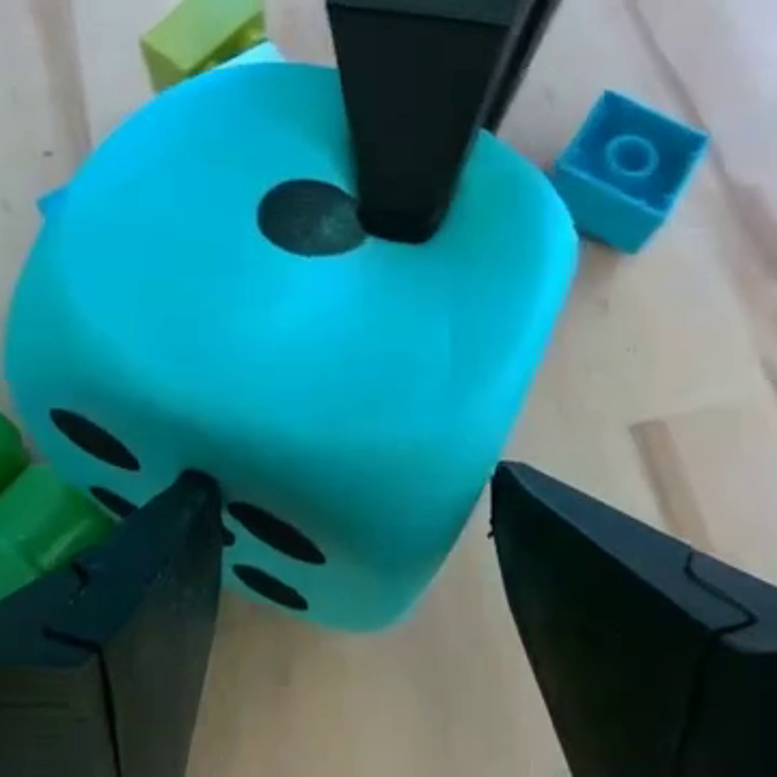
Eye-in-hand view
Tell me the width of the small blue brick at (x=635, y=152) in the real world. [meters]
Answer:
About 0.03 meters.
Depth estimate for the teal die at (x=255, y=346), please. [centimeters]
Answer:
About 10 centimeters.
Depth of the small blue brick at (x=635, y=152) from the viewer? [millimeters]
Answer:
About 192 millimeters.
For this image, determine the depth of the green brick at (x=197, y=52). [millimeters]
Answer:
About 192 millimeters.
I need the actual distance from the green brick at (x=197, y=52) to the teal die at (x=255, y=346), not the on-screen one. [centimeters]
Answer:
About 13 centimeters.
